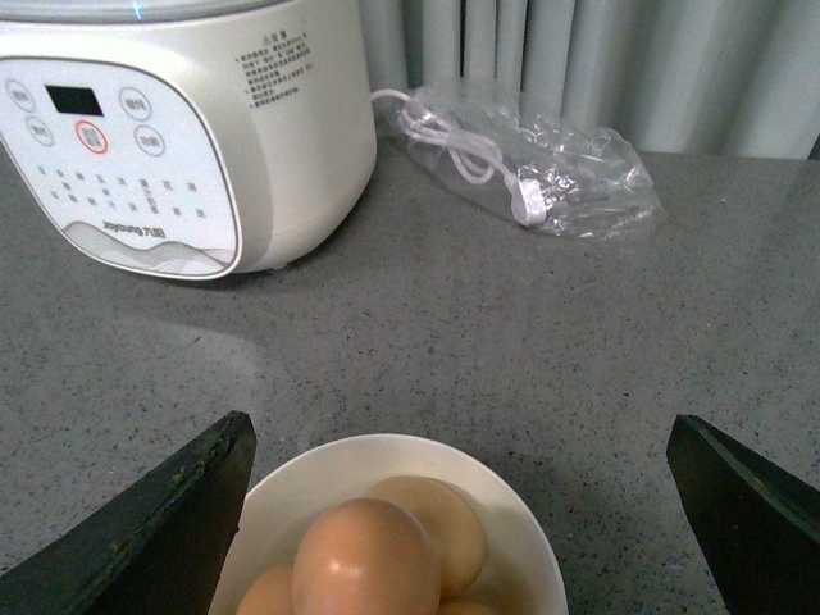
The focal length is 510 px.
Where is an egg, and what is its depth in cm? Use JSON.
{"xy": [365, 556], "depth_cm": 12.9}
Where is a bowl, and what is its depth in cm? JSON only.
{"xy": [519, 582], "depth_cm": 17.1}
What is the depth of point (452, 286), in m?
0.344
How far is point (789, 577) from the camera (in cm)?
7.2
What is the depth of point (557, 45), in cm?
43.7
